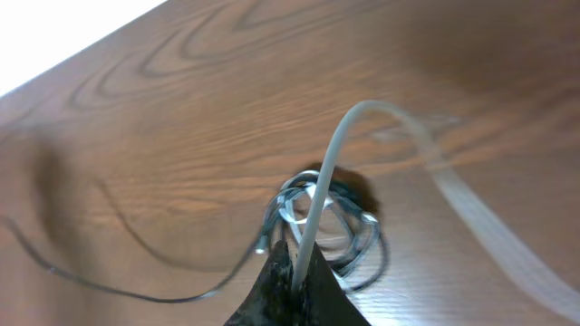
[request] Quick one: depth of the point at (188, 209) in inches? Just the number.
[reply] 16.3
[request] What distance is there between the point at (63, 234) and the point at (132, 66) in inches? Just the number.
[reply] 12.9
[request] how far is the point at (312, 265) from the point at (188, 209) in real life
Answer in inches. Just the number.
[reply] 14.5
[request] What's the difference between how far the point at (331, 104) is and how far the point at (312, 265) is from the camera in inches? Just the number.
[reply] 10.4
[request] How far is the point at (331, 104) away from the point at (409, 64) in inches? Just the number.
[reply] 3.6
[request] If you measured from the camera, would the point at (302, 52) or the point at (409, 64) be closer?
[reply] point at (409, 64)
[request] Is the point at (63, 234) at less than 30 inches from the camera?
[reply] yes
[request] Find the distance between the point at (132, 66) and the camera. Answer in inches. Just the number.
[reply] 19.6
